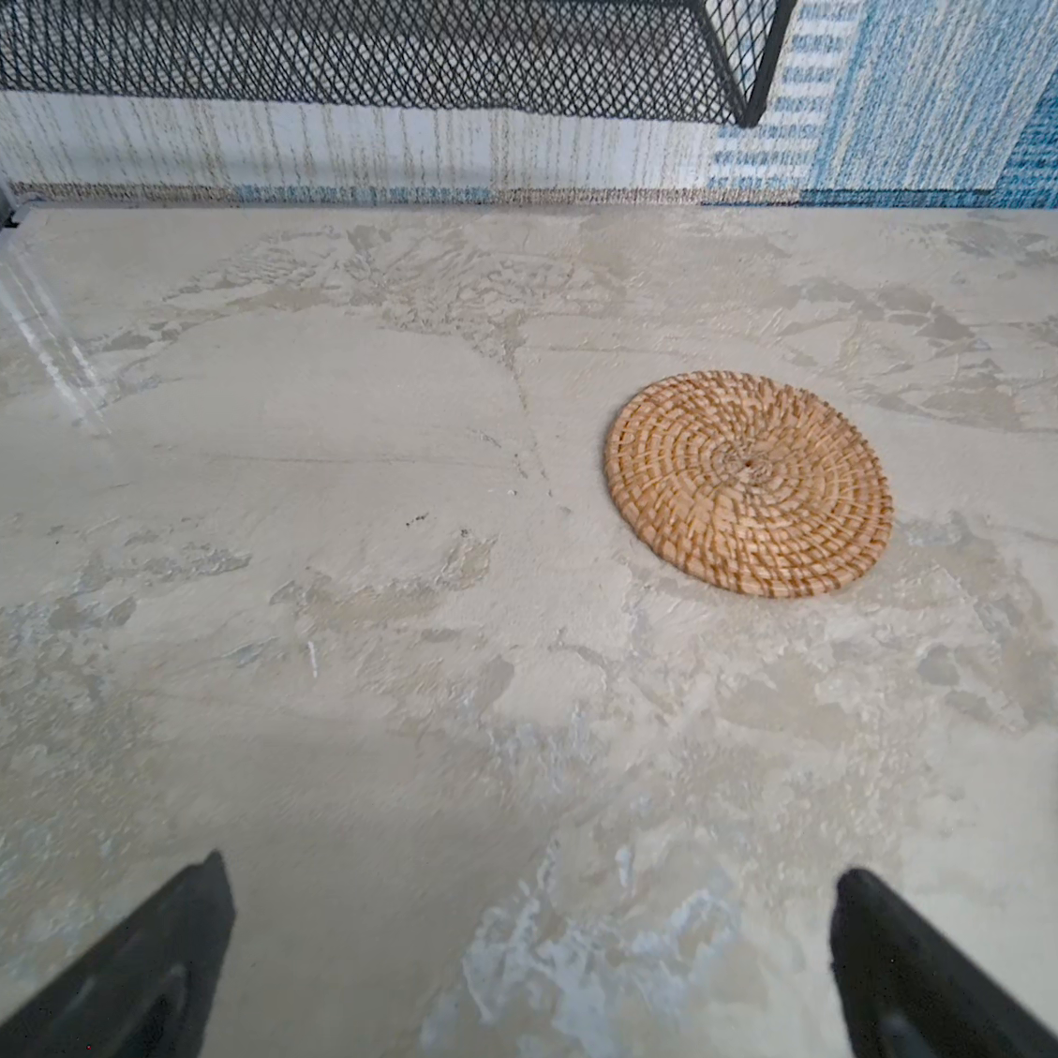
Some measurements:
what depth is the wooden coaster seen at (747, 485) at 0.237 meters.
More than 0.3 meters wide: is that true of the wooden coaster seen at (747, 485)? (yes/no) no
